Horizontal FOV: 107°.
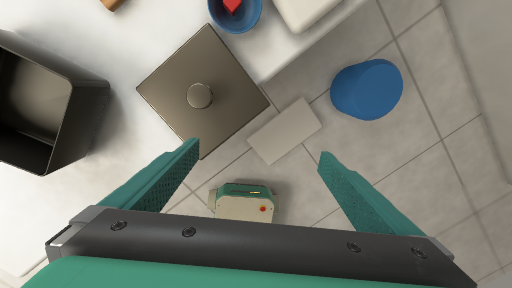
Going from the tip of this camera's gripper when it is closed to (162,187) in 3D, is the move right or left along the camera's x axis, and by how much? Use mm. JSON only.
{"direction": "left", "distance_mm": 64}

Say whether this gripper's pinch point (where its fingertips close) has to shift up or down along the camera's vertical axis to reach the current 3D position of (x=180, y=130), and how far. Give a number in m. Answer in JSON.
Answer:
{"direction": "up", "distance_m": 0.045}

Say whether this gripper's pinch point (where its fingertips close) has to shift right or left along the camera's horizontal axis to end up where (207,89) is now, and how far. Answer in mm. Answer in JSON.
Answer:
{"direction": "left", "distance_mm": 107}

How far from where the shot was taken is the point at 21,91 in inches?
17.45

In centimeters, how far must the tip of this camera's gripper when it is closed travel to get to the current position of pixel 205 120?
29.9

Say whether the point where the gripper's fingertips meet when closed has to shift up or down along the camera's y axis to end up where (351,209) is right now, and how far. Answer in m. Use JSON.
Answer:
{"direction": "down", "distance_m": 0.034}

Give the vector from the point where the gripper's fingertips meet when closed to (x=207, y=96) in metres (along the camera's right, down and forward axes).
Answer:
(-0.108, -0.113, 0.206)

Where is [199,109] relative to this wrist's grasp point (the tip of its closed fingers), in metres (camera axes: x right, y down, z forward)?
(-0.128, -0.087, 0.215)

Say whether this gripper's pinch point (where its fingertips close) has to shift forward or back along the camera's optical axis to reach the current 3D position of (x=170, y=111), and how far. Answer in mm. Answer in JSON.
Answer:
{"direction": "forward", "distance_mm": 255}

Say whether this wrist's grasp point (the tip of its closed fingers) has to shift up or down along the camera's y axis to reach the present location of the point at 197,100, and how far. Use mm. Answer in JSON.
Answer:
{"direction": "up", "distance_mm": 105}

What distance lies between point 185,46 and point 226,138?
0.226m

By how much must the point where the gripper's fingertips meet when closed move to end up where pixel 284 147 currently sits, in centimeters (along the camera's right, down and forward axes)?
(18.1, 1.1, 105.1)

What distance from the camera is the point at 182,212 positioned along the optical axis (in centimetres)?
139.2

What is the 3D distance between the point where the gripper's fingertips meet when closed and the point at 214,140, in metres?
0.294

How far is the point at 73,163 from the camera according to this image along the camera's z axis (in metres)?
0.505

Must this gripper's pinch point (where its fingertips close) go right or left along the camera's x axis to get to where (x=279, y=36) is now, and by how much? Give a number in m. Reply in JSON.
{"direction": "right", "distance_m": 0.051}

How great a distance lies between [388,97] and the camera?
100.5cm

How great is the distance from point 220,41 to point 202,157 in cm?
27.5

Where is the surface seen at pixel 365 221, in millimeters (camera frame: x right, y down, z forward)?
(67, 48, 119)

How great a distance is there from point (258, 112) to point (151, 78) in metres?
0.259
